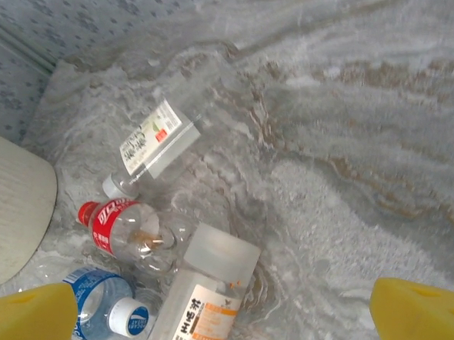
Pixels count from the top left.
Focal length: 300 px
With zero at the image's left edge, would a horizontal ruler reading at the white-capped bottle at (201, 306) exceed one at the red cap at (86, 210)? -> yes
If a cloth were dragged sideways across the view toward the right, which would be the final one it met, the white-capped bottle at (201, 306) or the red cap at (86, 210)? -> the white-capped bottle
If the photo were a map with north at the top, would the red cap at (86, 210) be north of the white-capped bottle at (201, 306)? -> yes
